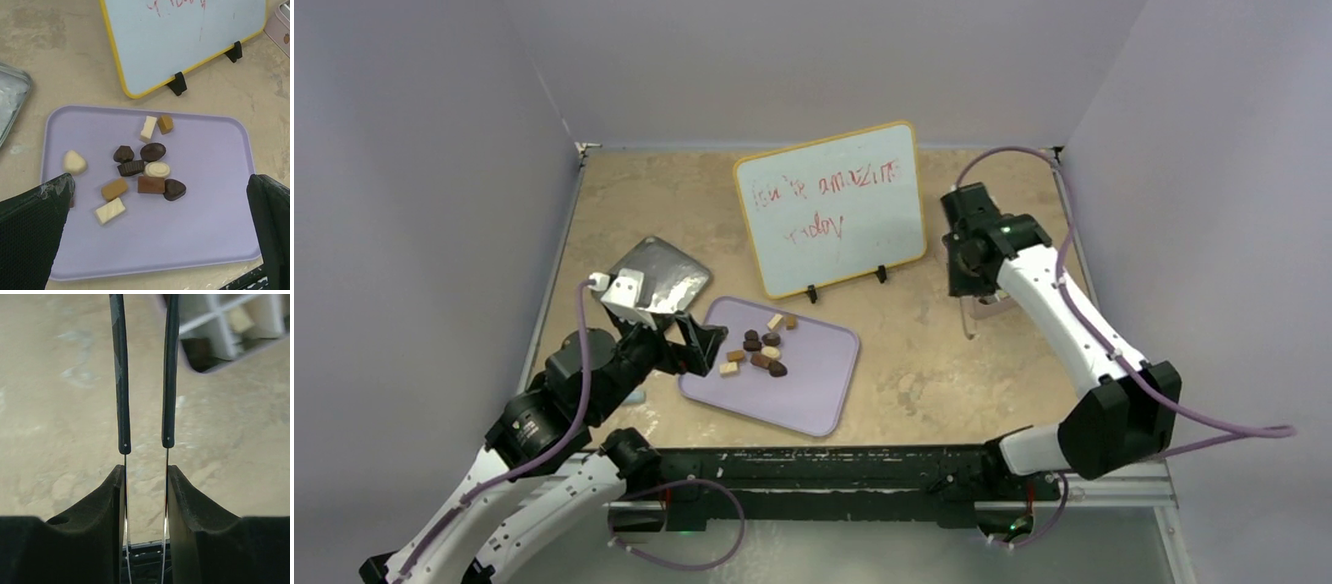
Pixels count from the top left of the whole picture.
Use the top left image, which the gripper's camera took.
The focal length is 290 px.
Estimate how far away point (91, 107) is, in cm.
40.7
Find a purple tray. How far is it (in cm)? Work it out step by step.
Pixel: (208, 223)
Endpoints: (141, 110), (156, 271)
Size in the image = √((156 - 141)² + (271 - 110)²) = 162 px
Real size ≈ 22.1 cm
Distance = focal length · real size / size in the image = 290 · 22.1 / 162 = 39.6 cm
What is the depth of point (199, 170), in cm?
43.3
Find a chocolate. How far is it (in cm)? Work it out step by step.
Pixel: (151, 169)
Endpoints: (145, 169), (169, 169)
Size in the image = 169 - 145 = 24 px
Real size ≈ 3.4 cm
Distance = focal length · real size / size in the image = 290 · 3.4 / 24 = 41.1 cm
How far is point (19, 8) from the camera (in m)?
0.448
